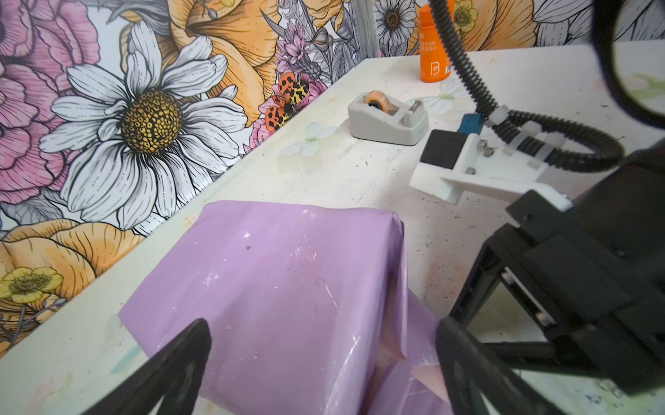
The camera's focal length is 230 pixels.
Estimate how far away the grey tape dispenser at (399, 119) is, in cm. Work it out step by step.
Real span ≈ 12.3 cm
Edge pixels: (347, 111), (428, 124)
Span in the image = √((428 - 347)² + (124 - 111)²) = 82 px
Distance from the camera = focal length · real span / span in the image = 230 · 12.3 / 82 = 34.5 cm
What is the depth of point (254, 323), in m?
0.146
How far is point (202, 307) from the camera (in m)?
0.169
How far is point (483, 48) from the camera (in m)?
0.517
